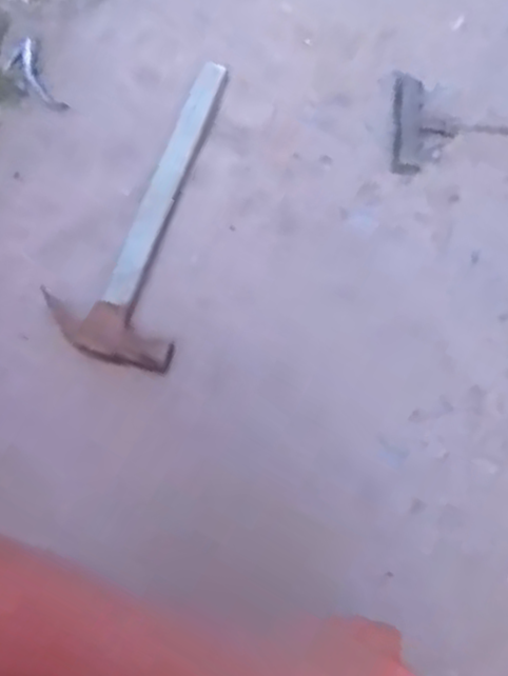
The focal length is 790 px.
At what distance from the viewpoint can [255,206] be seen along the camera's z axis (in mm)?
764

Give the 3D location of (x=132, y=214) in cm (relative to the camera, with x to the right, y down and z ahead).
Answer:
(-11.4, -11.5, 75.1)

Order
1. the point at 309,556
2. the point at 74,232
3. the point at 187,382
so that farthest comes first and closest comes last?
the point at 74,232 > the point at 187,382 > the point at 309,556

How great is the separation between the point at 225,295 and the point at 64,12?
0.387 meters

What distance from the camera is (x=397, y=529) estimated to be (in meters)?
0.619

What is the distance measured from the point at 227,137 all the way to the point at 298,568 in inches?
16.81

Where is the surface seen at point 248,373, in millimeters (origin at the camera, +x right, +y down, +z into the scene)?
(-5, 31, 680)

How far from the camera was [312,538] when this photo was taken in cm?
61.4

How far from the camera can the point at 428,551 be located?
612 mm

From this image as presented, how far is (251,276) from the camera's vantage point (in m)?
0.727

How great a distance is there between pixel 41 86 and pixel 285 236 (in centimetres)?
30.7

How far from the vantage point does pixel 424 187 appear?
761 mm

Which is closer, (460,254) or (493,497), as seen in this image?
(493,497)

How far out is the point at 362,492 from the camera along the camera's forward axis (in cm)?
62.8

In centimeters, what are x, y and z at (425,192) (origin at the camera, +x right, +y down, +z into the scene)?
(16.2, -13.7, 75.9)

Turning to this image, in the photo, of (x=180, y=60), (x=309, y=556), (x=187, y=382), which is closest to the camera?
(x=309, y=556)

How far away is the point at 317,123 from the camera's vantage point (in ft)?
2.638

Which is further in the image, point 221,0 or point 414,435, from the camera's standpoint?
point 221,0

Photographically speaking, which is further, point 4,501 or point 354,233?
point 354,233

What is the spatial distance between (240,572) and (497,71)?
554 mm

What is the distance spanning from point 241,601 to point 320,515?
9.2cm

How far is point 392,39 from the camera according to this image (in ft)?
2.732

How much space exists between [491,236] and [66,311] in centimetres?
39.0
